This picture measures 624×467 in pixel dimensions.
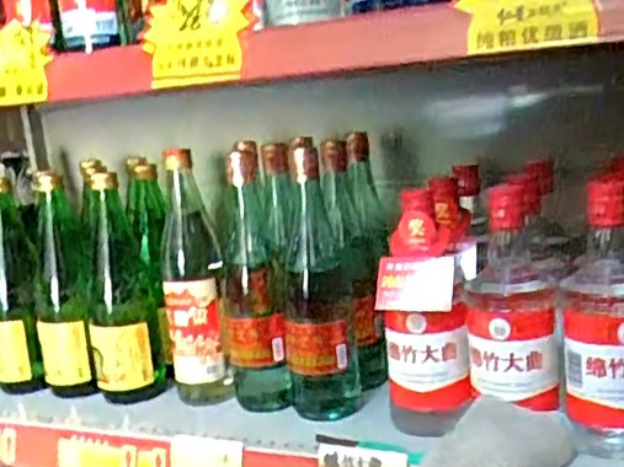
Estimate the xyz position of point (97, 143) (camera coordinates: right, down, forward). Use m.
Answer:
(-0.319, -0.135, 1.127)

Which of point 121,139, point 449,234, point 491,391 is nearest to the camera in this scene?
point 491,391

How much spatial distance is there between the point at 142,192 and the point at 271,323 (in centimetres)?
28.8

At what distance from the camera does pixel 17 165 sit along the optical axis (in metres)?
1.05

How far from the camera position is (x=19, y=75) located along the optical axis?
72.4cm

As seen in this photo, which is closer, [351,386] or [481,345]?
[481,345]

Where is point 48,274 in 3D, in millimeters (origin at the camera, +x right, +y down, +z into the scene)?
(-300, 47, 862)

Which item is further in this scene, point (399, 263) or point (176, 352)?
point (176, 352)

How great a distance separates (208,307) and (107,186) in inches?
6.73

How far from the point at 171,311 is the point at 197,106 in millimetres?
323

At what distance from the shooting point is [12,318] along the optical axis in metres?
0.87

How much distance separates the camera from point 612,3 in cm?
50.0

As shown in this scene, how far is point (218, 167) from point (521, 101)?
44.3 centimetres

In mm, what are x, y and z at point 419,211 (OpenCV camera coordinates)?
(96, -19, 661)

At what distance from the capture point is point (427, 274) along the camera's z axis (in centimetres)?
65.7

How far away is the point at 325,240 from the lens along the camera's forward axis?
2.468 feet

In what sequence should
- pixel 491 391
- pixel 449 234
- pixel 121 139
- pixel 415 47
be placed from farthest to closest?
1. pixel 121 139
2. pixel 449 234
3. pixel 491 391
4. pixel 415 47

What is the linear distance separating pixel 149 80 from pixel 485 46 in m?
0.29

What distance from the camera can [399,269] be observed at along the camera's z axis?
658 mm

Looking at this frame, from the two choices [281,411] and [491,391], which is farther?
[281,411]

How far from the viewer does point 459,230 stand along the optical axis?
746 millimetres

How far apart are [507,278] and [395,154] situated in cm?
48.2

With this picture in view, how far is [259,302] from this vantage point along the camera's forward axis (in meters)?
0.78
